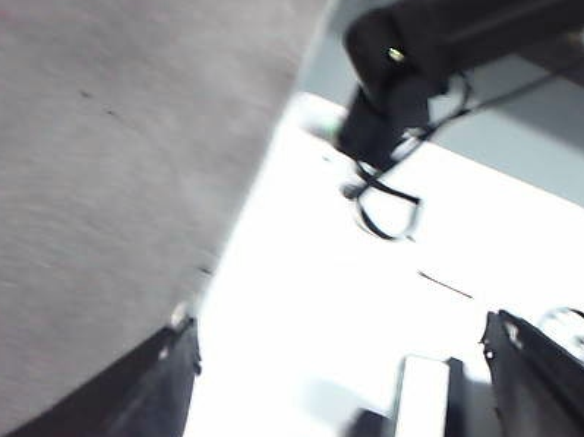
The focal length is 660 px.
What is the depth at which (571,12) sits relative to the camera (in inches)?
20.17

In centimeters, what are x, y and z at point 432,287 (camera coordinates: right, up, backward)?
(11.7, -5.7, -55.0)

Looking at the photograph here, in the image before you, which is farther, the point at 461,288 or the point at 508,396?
the point at 461,288

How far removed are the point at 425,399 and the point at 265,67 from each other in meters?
0.396

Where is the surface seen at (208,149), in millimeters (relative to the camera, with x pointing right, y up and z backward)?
(-70, 58, -565)

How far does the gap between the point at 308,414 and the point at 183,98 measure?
0.965 ft

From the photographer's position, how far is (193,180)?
21.31 inches

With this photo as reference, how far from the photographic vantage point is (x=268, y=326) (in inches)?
18.99

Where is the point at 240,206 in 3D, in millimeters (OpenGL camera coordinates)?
(-41, 10, -539)

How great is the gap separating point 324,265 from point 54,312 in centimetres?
19.6

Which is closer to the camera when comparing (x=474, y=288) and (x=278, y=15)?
(x=474, y=288)

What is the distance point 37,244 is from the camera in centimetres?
46.7

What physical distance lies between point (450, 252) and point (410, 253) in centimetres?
4.1

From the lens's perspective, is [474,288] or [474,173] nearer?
[474,288]

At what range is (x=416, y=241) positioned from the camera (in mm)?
573

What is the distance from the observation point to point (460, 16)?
50.6 centimetres

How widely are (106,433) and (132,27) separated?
58.7 centimetres

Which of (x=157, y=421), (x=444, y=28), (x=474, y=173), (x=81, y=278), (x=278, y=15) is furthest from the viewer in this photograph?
(x=278, y=15)

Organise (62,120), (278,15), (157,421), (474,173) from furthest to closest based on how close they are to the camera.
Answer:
1. (278,15)
2. (474,173)
3. (62,120)
4. (157,421)

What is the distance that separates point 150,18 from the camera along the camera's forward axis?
0.639m

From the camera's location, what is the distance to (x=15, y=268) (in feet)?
1.486

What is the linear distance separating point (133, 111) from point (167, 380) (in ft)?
1.588

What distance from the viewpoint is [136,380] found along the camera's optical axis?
0.099 metres
